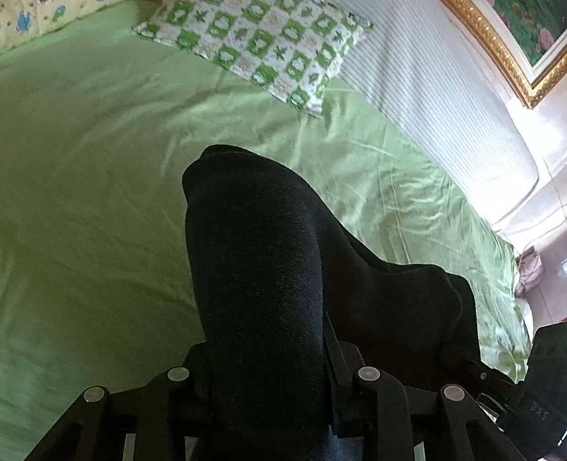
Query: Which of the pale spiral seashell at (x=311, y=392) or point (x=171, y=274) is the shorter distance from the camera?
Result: I don't see a pale spiral seashell.
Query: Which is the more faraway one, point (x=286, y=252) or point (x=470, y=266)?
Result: It's point (x=470, y=266).
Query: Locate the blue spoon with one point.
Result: This image doesn't seem to have a blue spoon in it.
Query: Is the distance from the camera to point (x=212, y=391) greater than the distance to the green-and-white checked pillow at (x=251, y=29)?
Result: no
